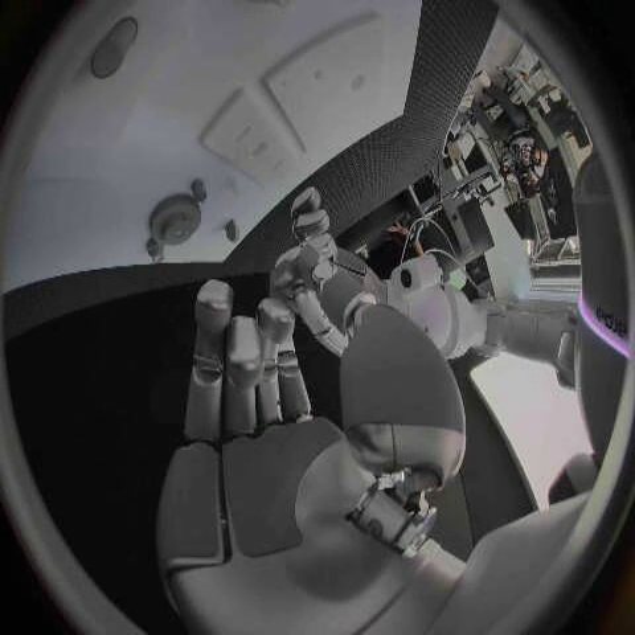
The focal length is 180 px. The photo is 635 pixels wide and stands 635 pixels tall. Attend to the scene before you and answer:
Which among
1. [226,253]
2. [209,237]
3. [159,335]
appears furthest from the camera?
[159,335]

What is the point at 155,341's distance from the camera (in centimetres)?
41.6

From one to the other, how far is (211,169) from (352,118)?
17.6cm

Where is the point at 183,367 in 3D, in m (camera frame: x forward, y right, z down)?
(0.471, -0.409, 0.128)

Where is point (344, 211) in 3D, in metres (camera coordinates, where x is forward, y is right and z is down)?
(0.479, 0.094, -0.246)

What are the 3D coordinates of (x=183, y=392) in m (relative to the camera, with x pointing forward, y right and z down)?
(0.442, -0.393, 0.185)

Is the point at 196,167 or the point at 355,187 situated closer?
the point at 196,167

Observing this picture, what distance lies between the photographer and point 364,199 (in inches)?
18.44

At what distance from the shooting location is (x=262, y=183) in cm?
20.9

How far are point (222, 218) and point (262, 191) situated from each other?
66 millimetres

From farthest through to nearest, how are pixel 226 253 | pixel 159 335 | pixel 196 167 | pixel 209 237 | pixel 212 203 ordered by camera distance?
pixel 159 335
pixel 226 253
pixel 209 237
pixel 212 203
pixel 196 167

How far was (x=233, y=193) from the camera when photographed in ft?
0.635

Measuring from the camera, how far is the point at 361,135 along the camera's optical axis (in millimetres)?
211

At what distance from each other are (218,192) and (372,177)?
1.146ft

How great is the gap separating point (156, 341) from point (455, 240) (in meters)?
1.640

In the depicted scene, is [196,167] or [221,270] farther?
[221,270]

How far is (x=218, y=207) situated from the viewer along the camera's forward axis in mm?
197

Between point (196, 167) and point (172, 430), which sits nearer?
point (196, 167)

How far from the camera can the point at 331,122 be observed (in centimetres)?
16.3

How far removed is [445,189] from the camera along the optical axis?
0.859 m

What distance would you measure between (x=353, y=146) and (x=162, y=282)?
366mm

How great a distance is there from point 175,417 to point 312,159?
0.595 m

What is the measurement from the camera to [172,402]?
401 millimetres
